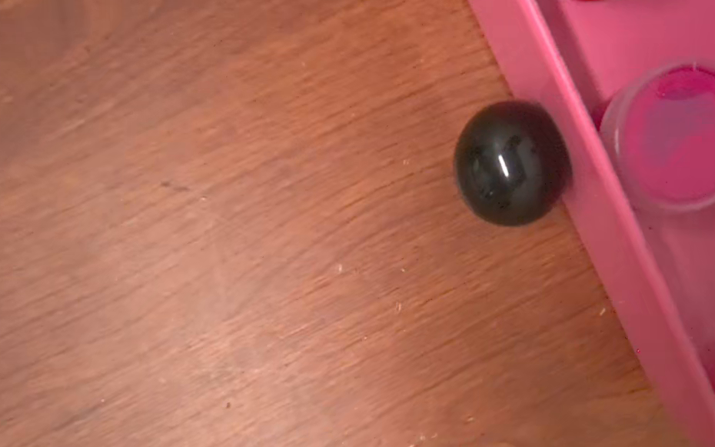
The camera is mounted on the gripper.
how far apart the point at (314, 125) and the black knob near (511, 162) ~6.4 cm
What's the distance from my viewpoint to the black knob near (511, 162)? ~12.4 cm
How far is the point at (494, 335) to the point at (417, 131)? ~6.3 cm
